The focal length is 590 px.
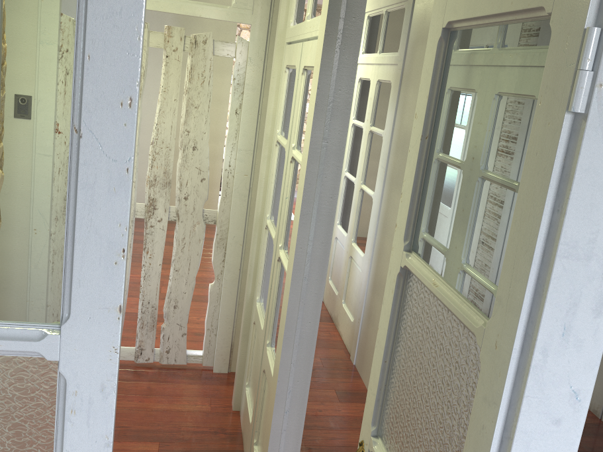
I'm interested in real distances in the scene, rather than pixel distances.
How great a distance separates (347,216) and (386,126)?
4.44ft

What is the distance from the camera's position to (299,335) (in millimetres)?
2052

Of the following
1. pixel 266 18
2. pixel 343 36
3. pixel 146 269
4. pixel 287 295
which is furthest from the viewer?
pixel 146 269

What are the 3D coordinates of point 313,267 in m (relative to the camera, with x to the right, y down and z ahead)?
(0.04, 0.14, 1.99)

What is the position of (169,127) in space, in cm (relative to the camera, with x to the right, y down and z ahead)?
(-77, -58, 341)

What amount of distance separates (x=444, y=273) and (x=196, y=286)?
14.2 feet

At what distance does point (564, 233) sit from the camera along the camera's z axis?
740 millimetres

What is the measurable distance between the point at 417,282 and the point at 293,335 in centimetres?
95

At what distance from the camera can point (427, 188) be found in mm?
1164

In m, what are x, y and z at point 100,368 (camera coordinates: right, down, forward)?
(-0.24, 0.17, 0.70)

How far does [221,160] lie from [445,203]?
20.1 ft

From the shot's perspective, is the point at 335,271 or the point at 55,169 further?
the point at 335,271

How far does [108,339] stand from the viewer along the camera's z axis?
69 centimetres

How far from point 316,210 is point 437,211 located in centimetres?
85

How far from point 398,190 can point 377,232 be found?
1.42 feet

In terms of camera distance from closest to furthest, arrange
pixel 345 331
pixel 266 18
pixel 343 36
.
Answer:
1. pixel 343 36
2. pixel 266 18
3. pixel 345 331

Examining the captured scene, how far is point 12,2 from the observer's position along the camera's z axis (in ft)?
1.94

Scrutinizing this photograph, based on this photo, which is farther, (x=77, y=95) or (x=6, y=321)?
(x=6, y=321)

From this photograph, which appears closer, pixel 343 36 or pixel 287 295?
pixel 343 36

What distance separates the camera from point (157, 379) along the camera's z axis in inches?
144

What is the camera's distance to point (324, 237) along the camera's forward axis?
1.97m

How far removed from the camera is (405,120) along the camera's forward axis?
11.7 feet

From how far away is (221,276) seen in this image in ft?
12.2
